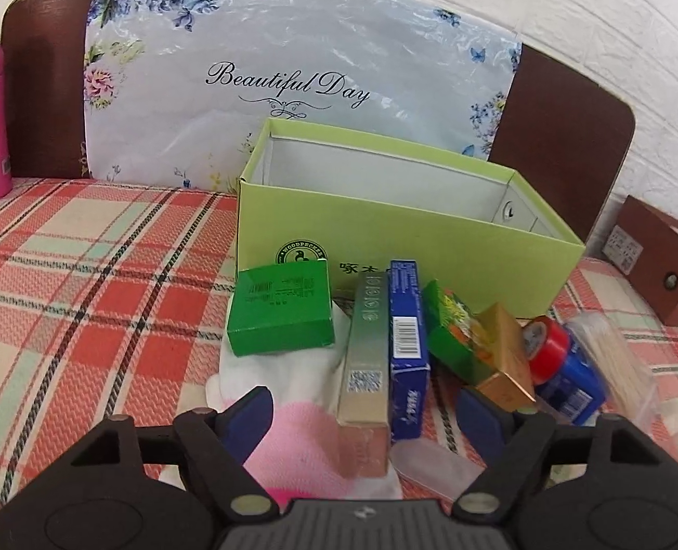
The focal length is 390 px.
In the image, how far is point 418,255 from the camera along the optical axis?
0.275 meters

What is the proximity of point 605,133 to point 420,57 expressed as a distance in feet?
0.893

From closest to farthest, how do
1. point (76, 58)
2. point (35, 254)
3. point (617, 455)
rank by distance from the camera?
point (617, 455) < point (35, 254) < point (76, 58)

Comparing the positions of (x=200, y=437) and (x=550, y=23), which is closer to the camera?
(x=200, y=437)

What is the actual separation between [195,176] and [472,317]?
340 mm

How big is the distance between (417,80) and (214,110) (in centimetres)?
21.8

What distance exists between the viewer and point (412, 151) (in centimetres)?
38.4

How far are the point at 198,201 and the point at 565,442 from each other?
389mm

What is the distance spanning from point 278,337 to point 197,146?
0.956 ft

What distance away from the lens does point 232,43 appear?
0.336 m

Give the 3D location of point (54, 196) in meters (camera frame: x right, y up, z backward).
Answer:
(-0.329, 0.095, -0.350)

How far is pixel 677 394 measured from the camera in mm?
280

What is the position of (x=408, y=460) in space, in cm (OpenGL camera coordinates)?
(3.8, -10.4, -19.6)

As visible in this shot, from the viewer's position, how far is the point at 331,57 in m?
0.353

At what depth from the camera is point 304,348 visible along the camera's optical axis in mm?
214

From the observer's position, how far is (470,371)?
0.238 m

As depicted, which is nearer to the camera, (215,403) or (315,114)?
(215,403)

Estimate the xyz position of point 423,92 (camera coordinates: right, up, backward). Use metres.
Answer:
(0.088, 0.198, -0.377)

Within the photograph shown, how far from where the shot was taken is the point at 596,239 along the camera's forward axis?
51.3 cm

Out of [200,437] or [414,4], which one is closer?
[200,437]

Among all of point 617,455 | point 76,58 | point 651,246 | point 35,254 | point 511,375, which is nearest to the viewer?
point 617,455

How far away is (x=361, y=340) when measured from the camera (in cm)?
19.6

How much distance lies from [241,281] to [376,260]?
96 mm
